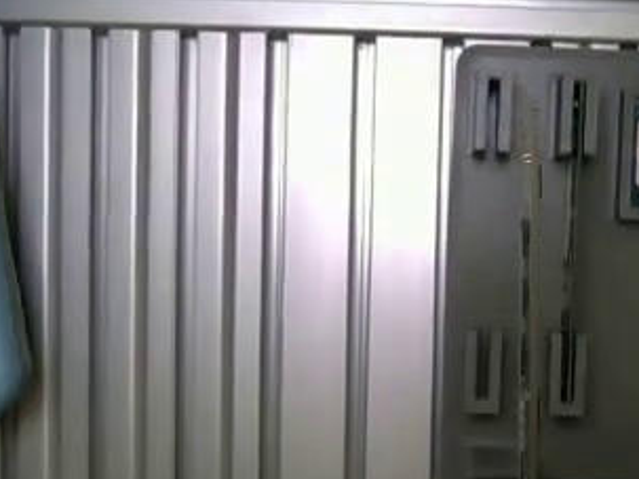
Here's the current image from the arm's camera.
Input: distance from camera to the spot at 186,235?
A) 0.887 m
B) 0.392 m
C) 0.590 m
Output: B)
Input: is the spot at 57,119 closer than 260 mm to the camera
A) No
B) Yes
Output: A)
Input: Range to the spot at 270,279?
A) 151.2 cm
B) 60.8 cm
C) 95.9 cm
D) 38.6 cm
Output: D)
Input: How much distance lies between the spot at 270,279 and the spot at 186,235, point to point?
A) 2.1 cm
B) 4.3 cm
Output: B)
